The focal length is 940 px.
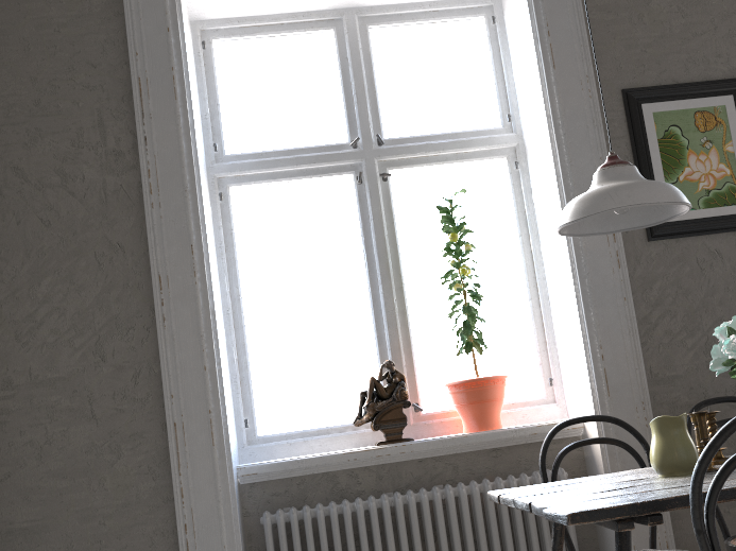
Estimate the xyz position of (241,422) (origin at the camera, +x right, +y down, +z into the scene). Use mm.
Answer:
(-502, 584, 3752)

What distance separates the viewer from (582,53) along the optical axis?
12.1 feet

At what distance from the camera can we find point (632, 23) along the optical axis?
376 centimetres

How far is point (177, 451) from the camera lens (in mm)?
3326

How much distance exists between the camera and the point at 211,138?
155 inches

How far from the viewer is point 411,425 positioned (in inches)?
149

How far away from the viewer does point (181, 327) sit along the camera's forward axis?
3407mm

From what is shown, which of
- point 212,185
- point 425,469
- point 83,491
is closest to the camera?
point 83,491

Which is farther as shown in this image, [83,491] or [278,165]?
[278,165]

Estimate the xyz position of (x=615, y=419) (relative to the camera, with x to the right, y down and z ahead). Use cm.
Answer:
(88, 51, 330)

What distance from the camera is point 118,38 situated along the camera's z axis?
3604mm

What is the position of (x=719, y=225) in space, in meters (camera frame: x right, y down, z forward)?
(1.37, -0.19, 3.62)

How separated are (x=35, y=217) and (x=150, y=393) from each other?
77cm

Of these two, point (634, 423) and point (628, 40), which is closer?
point (634, 423)

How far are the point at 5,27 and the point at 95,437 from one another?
61.7 inches

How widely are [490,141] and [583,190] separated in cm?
58

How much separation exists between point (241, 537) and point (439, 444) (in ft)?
2.66

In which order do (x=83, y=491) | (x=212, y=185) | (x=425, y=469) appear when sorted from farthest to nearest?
(x=212, y=185), (x=425, y=469), (x=83, y=491)

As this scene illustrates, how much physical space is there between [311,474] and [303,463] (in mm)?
62

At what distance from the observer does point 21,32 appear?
11.8 feet

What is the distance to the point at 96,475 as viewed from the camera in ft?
10.9

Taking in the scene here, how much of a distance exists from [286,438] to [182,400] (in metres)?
0.57
